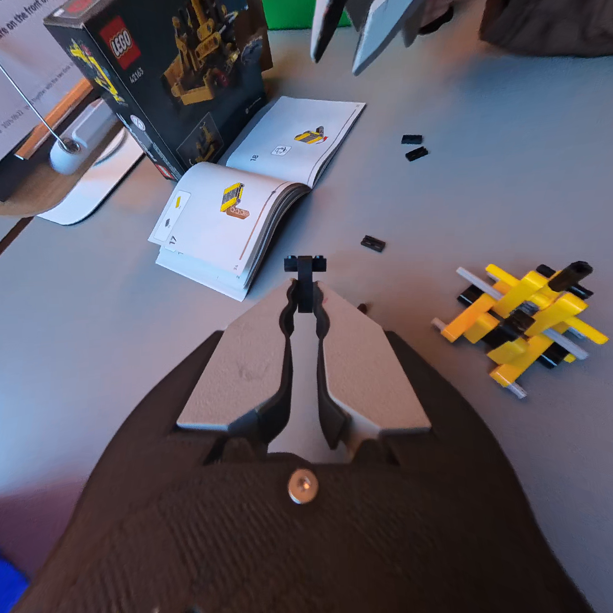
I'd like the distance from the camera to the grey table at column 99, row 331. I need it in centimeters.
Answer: 21.1cm or so.
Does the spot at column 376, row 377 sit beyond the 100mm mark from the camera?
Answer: no
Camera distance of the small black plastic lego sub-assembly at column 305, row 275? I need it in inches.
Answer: Approximately 5.5in.
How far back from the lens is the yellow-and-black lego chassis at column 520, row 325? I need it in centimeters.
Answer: The yellow-and-black lego chassis at column 520, row 325 sits about 11.2cm away.
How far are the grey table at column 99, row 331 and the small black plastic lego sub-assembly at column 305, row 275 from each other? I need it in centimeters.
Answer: About 18.7cm.
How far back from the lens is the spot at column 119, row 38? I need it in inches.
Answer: Approximately 6.6in.
